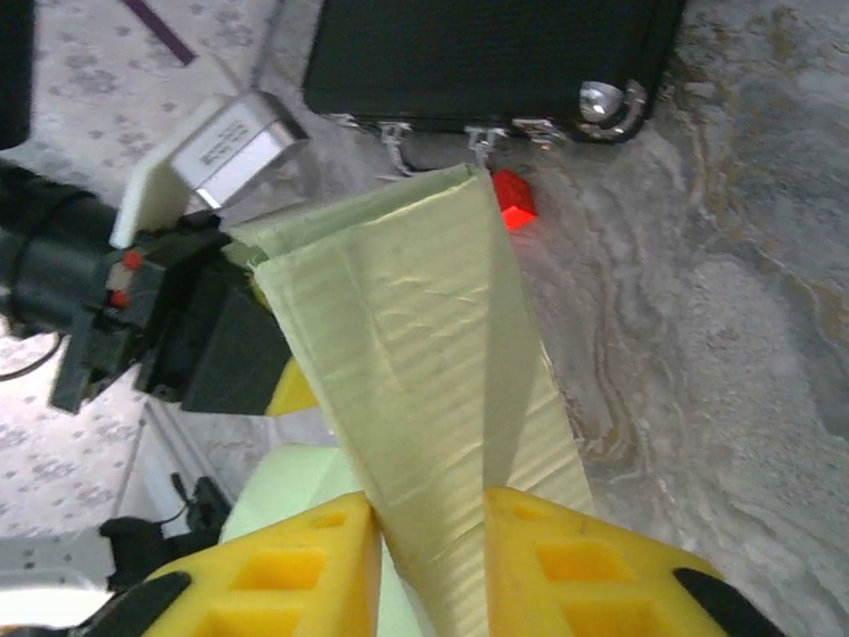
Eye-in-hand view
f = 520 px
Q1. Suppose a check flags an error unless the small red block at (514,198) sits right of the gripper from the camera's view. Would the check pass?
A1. Yes.

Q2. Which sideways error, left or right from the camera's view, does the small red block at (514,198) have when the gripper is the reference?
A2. Right.

